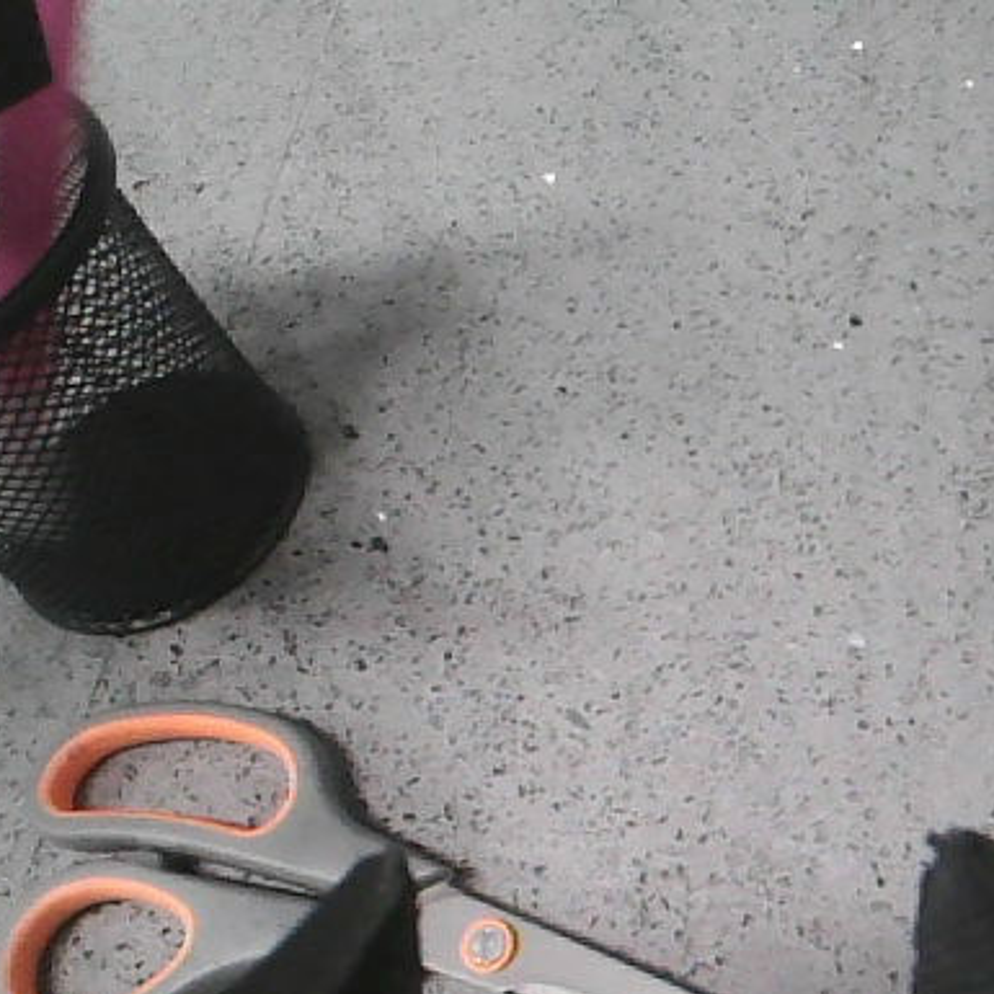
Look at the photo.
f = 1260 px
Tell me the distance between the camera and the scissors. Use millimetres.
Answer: 242mm
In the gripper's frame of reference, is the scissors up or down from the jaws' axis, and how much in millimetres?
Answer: down: 76mm
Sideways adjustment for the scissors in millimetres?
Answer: left: 37mm
